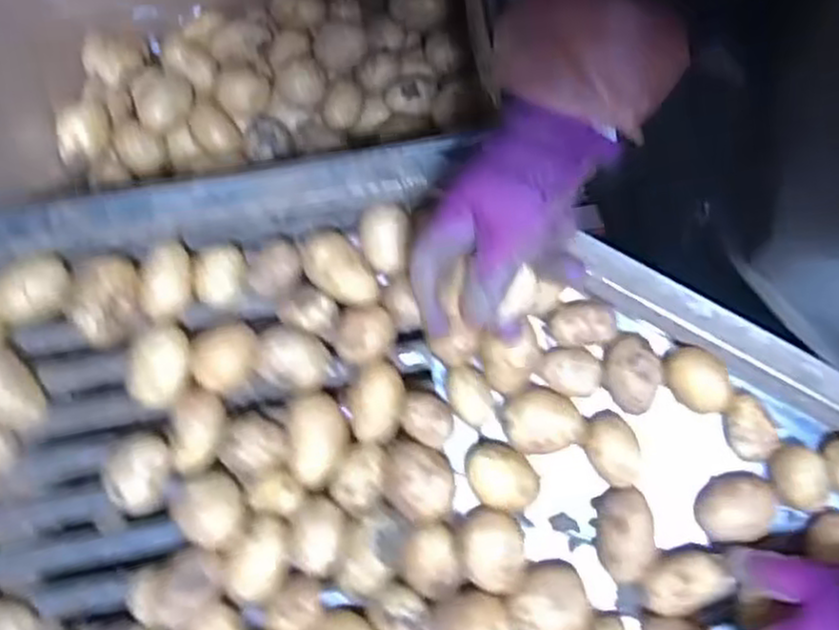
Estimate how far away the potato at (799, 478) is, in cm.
52.0
